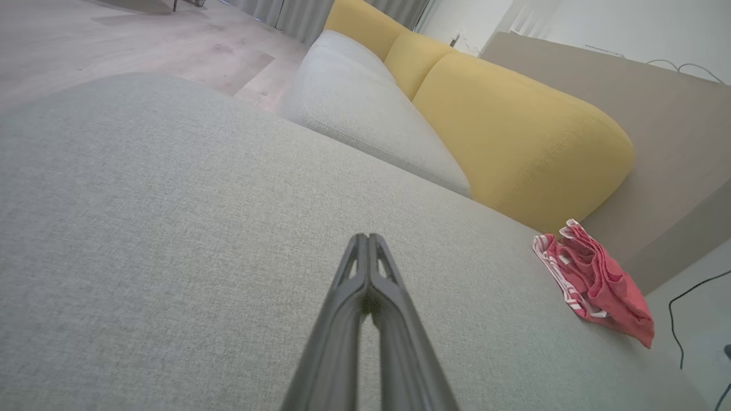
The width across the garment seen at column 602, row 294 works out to 3.7 inches.
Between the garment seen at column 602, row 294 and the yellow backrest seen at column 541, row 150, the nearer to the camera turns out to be the garment.
